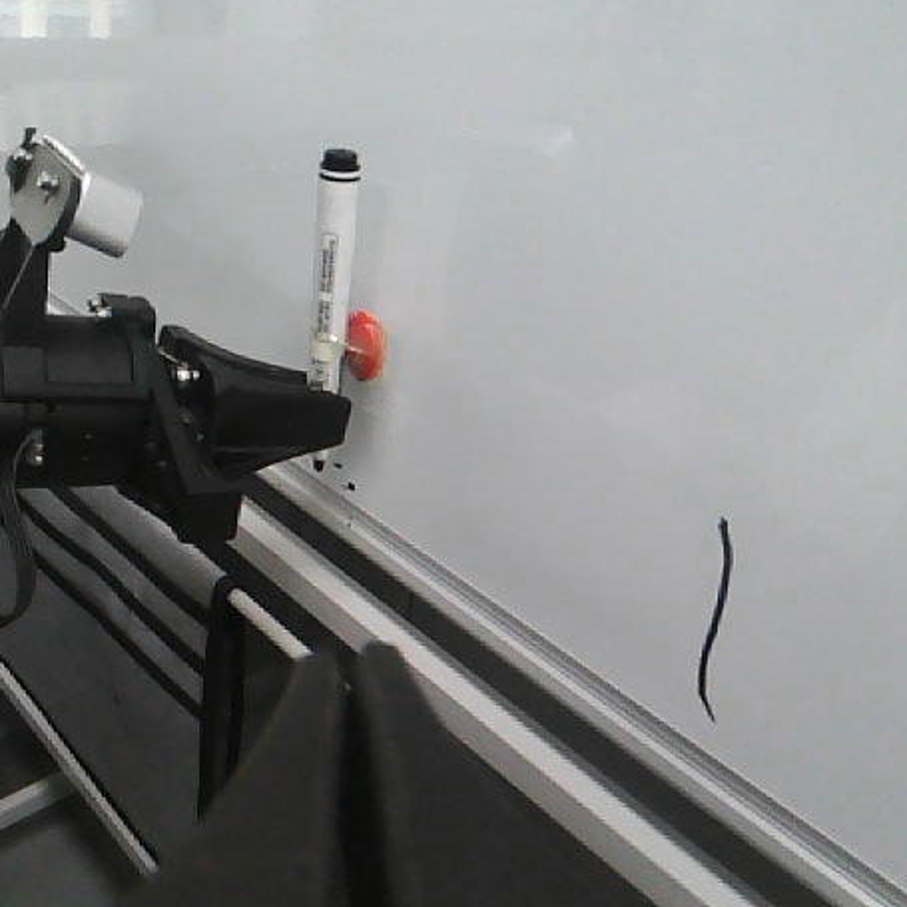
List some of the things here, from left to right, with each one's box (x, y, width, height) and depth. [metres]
1. thin black strip: [20, 496, 183, 180]; 0.658 m
2. thin black strip: [52, 488, 157, 134]; 0.653 m
3. red ball: [345, 311, 42, 70]; 0.394 m

